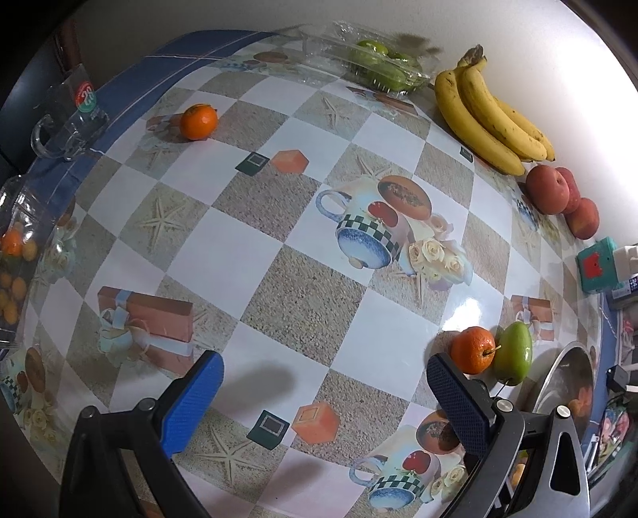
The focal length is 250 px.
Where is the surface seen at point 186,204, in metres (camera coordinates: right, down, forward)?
(-0.109, -0.061, 0.167)

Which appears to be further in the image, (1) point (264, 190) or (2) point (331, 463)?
(1) point (264, 190)

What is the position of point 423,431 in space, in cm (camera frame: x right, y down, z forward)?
(7.7, 11.5, 15.0)

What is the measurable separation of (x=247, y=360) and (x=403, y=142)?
0.25 m

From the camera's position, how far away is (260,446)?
131 millimetres

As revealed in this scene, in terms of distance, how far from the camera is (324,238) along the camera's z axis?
17.6cm

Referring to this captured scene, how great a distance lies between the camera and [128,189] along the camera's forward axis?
161 millimetres

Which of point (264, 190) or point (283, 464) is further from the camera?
point (264, 190)

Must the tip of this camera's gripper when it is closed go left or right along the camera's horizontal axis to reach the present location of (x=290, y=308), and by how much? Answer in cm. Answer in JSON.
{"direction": "left", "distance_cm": 2.1}

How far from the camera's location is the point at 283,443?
134 mm

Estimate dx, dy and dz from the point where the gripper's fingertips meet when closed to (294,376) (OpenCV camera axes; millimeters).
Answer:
(-18, 27, 18)

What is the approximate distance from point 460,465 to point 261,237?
0.838 feet

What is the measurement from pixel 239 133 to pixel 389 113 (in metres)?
0.17

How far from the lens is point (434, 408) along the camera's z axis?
15.6 centimetres

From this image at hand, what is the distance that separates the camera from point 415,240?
0.19m

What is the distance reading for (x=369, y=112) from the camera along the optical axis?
221mm

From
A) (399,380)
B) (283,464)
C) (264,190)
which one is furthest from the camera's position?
(264,190)

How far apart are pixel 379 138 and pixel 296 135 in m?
0.08

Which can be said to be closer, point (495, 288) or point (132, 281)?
point (132, 281)

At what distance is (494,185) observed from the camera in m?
0.23

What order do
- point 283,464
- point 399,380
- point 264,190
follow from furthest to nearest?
point 264,190, point 399,380, point 283,464

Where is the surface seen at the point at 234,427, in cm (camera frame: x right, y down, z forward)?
(-5.8, 9.6, 13.2)

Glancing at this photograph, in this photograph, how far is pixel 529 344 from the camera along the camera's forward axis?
0.15 m

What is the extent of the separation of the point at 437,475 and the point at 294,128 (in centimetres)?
33.6

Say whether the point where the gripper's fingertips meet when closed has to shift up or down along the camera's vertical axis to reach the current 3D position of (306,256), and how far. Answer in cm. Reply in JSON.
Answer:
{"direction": "up", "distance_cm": 5.2}

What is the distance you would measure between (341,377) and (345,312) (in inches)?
1.73

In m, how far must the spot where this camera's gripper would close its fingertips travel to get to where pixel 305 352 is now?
0.03
